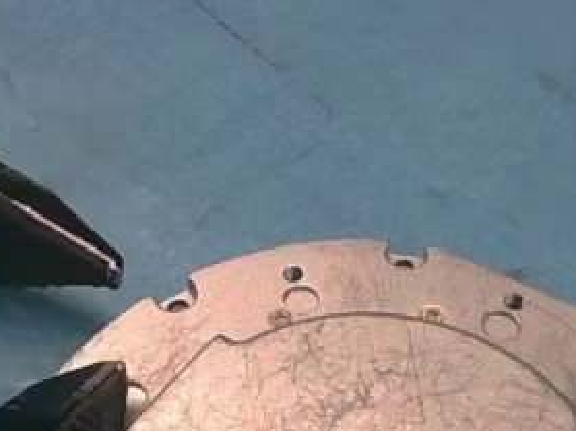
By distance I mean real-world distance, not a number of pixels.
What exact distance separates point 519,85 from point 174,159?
0.084 meters

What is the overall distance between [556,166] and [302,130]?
0.183 feet

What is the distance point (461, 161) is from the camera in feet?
0.594

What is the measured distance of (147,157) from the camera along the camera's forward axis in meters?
0.178

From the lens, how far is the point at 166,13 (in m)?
0.212

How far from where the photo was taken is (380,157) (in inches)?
7.13

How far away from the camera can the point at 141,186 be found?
17.2 cm

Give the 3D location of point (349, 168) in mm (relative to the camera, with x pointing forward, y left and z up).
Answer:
(179, -13, 10)

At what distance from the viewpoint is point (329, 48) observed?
0.672ft

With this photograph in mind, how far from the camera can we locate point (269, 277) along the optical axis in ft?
0.383

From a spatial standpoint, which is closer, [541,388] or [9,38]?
[541,388]

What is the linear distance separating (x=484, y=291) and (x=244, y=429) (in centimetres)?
4.0

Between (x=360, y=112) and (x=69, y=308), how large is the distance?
0.265 feet

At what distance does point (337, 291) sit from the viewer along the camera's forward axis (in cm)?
11.5

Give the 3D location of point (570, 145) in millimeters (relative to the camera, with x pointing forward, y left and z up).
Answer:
(186, -63, 15)

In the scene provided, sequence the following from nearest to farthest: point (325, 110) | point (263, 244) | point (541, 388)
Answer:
point (541, 388), point (263, 244), point (325, 110)

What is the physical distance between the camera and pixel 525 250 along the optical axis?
0.543 ft

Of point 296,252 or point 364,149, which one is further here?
point 364,149

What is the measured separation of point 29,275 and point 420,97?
99mm

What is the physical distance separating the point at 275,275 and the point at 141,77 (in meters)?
0.094

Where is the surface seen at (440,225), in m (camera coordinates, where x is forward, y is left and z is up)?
(0.169, -0.031, -0.002)

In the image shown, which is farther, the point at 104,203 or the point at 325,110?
the point at 325,110

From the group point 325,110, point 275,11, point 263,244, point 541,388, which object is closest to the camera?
point 541,388
